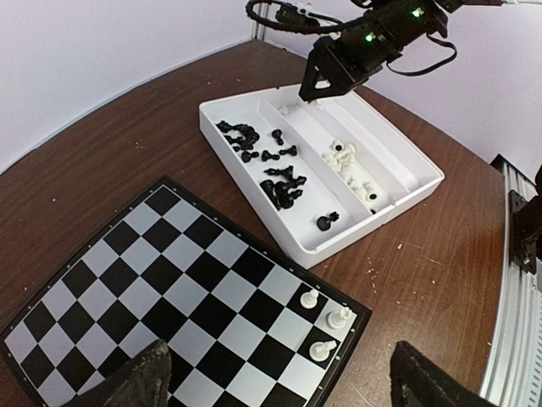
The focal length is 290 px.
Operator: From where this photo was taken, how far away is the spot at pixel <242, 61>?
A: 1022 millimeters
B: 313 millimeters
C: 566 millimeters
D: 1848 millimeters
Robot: C
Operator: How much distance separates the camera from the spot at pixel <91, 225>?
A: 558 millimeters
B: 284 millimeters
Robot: B
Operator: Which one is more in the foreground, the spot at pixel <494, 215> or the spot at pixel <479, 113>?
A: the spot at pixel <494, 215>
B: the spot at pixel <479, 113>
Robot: A
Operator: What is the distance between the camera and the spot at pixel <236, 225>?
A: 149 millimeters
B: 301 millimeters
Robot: B
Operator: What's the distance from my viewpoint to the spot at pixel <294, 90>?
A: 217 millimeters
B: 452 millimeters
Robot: B
